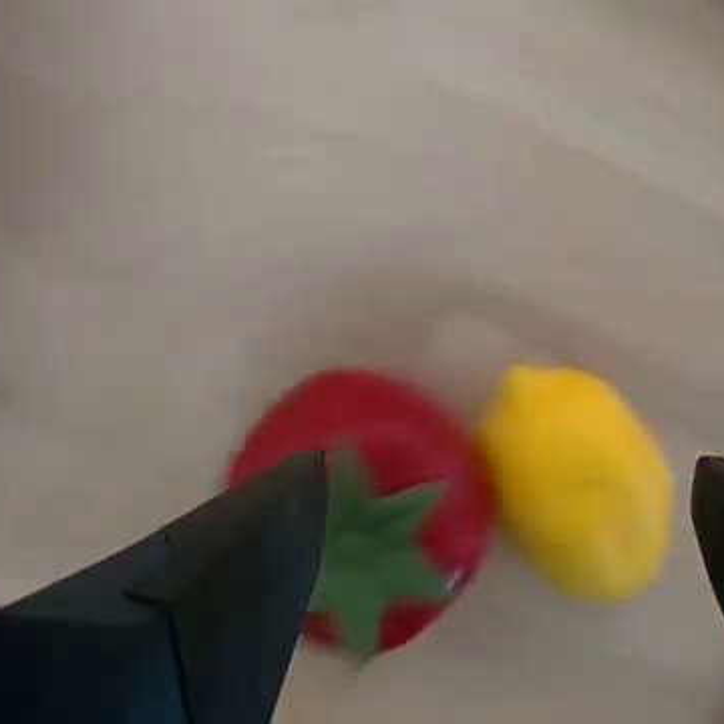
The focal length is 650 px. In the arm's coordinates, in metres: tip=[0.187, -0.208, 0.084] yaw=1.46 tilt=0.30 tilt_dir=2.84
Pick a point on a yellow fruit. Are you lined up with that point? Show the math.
Yellow fruit: at (576, 483)
Where the gripper would land: (484, 420)
Gap right in the image ~ 0.021 m
Gap up in the image ~ -0.015 m
Image right, in the arm's axes = (cos(yaw), sin(yaw)) = (cos(1.46), sin(1.46)) = (0.111, 0.994)
Image up, in the arm's axes = (-sin(yaw), cos(yaw)) = (-0.994, 0.111)
Move = gap right * image right + gap up * image up = 0.021 * (0.111, 0.994) + (-0.015) * (-0.994, 0.111) = (0.017, 0.019) m
Target = tip + move = (0.187, -0.208) + (0.017, 0.019) = (0.204, -0.189) m
Length of the move = sqrt(0.017**2 + 0.019**2) = 0.025 m
Lined up (within 0.02 m)? 0.025 >= 0.02, so no
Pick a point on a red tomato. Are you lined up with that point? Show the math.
Red tomato: at (352, 511)
Where the gripper would land: (484, 420)
Gap right in the image ~ -0.032 m
Gap up in the image ~ -0.017 m
Image right, in the arm's axes = (cos(yaw), sin(yaw)) = (cos(1.46), sin(1.46)) = (0.111, 0.994)
Image up, in the arm's axes = (-sin(yaw), cos(yaw)) = (-0.994, 0.111)
Move = gap right * image right + gap up * image up = -0.032 * (0.111, 0.994) + (-0.017) * (-0.994, 0.111) = (0.013, -0.034) m
Target = tip + move = (0.187, -0.208) + (0.013, -0.034) = (0.200, -0.242) m
Length of the move = sqrt(0.013**2 + (-0.034)**2) = 0.036 m
Lined up (within 0.02 m)? 0.036 >= 0.02, so no
